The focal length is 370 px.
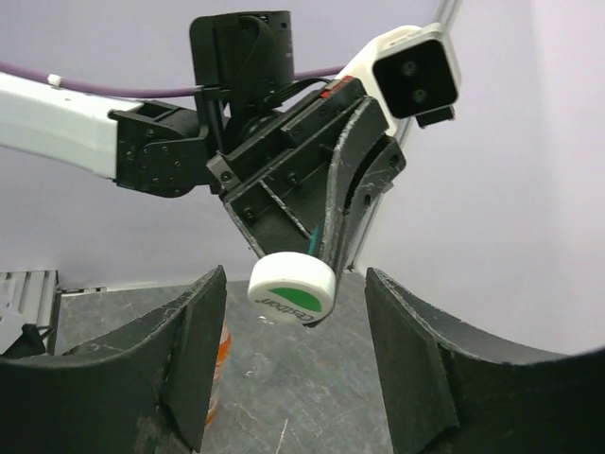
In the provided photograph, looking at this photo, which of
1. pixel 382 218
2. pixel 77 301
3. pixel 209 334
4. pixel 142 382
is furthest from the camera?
pixel 382 218

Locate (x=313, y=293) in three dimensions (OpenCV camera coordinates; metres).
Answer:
(0.004, 0.023, 0.129)

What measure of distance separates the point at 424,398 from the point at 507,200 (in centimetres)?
70.9

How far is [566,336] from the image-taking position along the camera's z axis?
0.596 m

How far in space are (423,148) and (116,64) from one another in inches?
25.51

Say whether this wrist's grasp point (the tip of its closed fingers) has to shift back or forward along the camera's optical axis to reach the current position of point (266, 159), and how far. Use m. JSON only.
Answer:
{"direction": "forward", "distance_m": 0.053}

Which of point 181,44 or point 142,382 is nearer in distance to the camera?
point 142,382

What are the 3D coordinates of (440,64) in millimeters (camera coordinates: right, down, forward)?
(77, -90, 202)

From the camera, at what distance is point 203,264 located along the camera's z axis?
0.886 meters

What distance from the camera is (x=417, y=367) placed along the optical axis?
0.083 m

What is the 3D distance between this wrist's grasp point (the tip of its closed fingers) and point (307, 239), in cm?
3.2

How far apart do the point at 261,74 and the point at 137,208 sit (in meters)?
0.587

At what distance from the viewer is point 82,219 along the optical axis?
0.710m

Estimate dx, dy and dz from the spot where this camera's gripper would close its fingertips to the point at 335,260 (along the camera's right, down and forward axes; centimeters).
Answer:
(1.7, -0.7, 1.1)

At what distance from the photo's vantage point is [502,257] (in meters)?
0.693

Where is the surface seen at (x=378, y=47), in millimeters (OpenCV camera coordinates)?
(46, -107, 217)

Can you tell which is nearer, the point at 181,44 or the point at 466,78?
the point at 181,44

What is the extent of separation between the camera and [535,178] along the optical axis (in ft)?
2.101

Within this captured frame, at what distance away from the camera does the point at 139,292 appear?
2.460ft

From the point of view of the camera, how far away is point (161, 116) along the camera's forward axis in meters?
0.280

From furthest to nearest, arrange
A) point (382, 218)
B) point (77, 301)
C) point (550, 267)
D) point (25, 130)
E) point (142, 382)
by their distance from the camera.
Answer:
point (382, 218) → point (77, 301) → point (550, 267) → point (25, 130) → point (142, 382)

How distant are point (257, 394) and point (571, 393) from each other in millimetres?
642

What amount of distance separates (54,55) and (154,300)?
45.7 cm

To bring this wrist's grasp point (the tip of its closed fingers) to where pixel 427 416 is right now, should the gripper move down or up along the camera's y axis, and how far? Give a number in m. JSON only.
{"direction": "down", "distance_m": 0.019}

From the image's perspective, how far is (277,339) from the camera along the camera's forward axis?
73.8 centimetres

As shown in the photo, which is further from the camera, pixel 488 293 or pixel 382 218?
pixel 382 218

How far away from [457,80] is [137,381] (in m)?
0.216
